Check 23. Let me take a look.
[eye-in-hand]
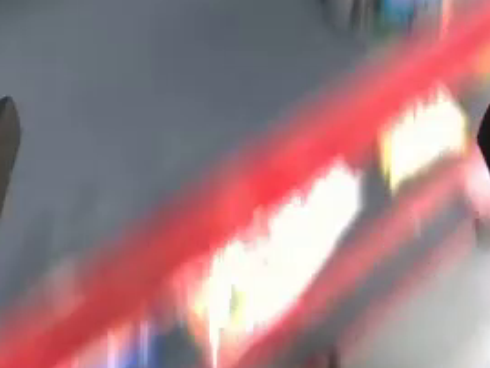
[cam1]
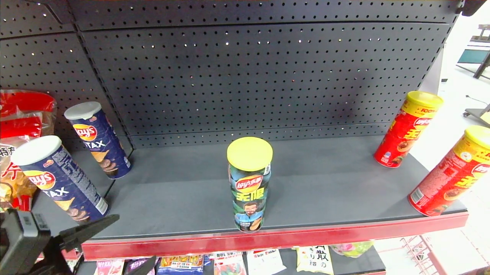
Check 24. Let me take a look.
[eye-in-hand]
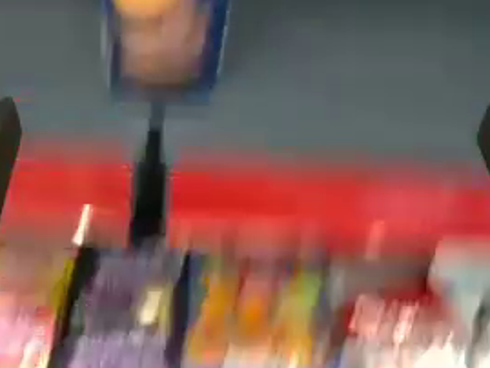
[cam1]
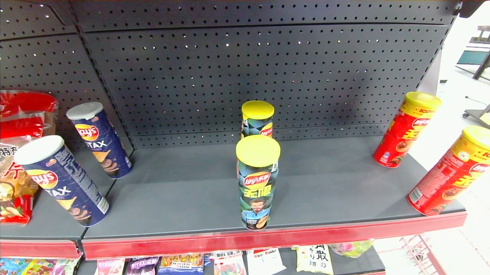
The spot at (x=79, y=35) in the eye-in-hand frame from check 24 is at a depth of 0.347 m.
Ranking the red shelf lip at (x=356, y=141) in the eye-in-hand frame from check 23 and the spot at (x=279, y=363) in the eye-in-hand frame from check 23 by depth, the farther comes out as the spot at (x=279, y=363) in the eye-in-hand frame from check 23.
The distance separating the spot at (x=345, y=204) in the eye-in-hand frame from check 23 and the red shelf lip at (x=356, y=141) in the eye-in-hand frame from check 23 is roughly 0.422 m.
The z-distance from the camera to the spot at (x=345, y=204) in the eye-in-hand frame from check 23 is 0.723 m.
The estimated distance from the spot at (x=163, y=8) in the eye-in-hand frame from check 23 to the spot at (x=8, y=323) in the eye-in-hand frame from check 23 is 0.178 m.
